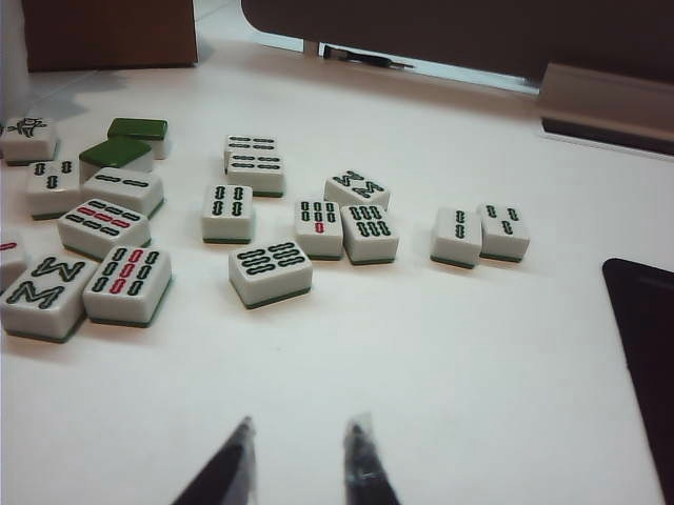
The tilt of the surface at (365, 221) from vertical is 90 deg.
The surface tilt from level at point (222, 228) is 85 deg.
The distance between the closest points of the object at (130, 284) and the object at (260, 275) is 3.3 cm.
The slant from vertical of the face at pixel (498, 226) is 89 deg.
